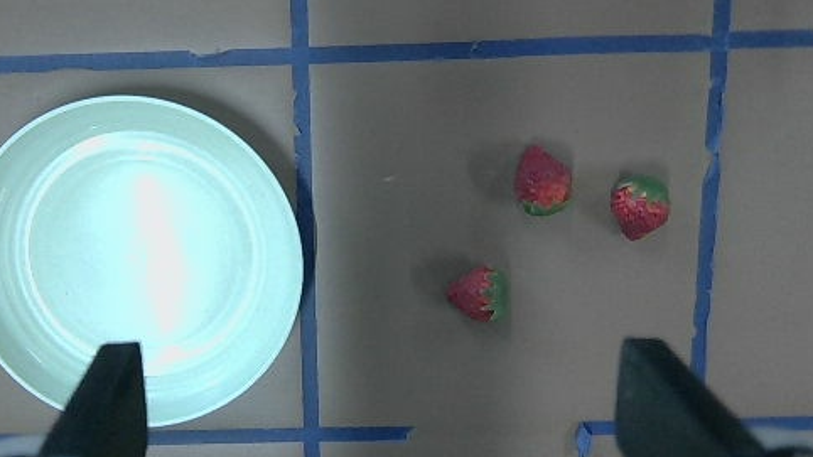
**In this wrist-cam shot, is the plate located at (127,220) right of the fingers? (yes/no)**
No.

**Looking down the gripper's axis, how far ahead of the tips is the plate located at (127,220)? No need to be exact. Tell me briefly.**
296 mm more.

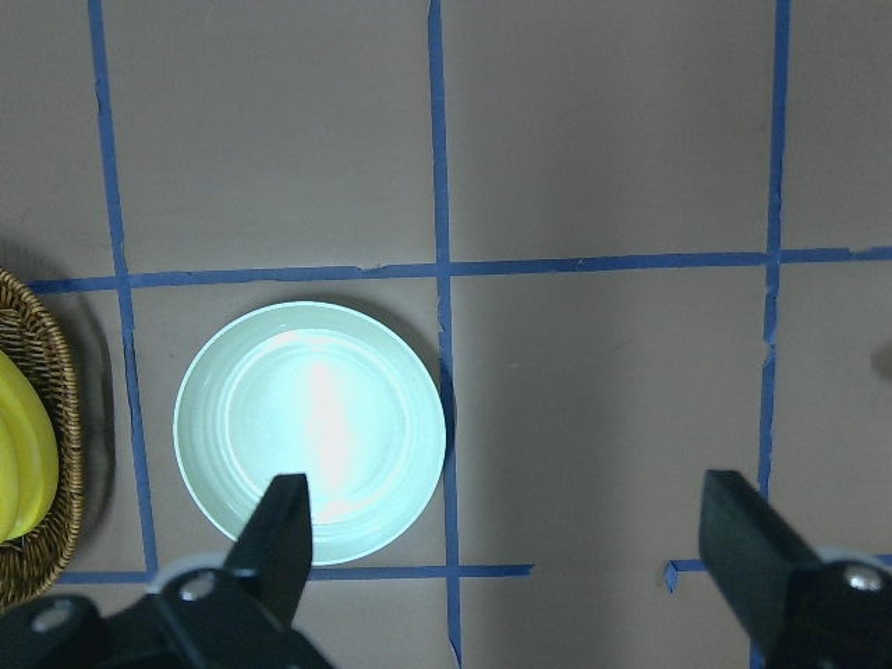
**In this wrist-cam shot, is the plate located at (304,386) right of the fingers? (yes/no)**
No.

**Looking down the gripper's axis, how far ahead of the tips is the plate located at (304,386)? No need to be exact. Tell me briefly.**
312 mm more.

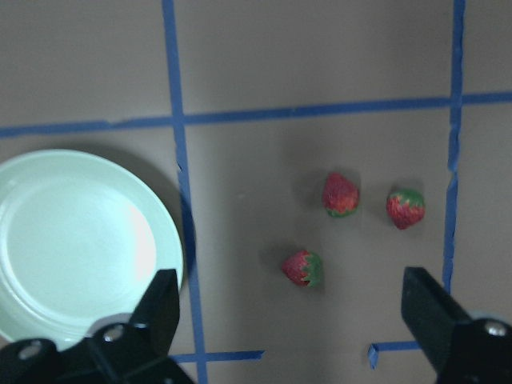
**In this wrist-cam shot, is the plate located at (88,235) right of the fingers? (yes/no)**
No.

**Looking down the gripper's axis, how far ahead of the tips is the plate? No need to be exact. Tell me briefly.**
173 mm more.

